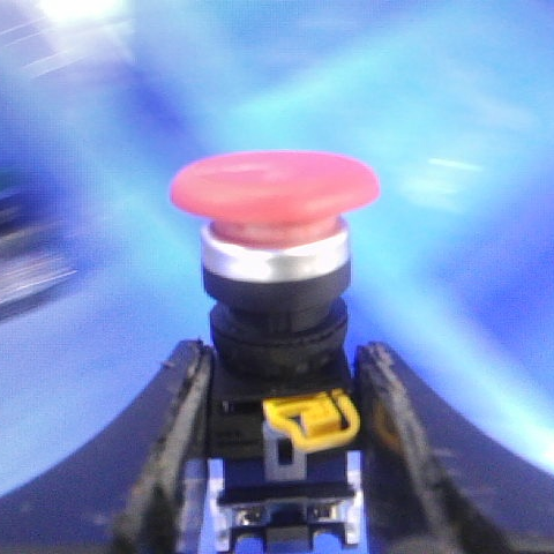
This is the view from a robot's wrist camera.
Query: Need to know how long the red button is before moving on. Answer in cm.
Result: 3.9 centimeters
Query: Tell me the distance from the viewpoint to the red button. Answer in cm.
Result: 10.0 centimeters
